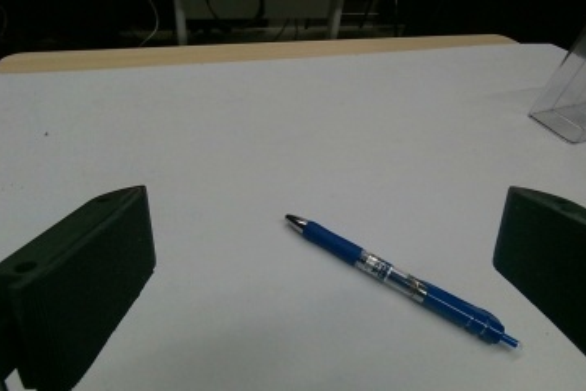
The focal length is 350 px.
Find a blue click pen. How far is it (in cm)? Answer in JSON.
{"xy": [396, 276], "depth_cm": 20.8}
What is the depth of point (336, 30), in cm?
172.9
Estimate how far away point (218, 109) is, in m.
0.326
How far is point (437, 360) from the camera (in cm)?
18.3
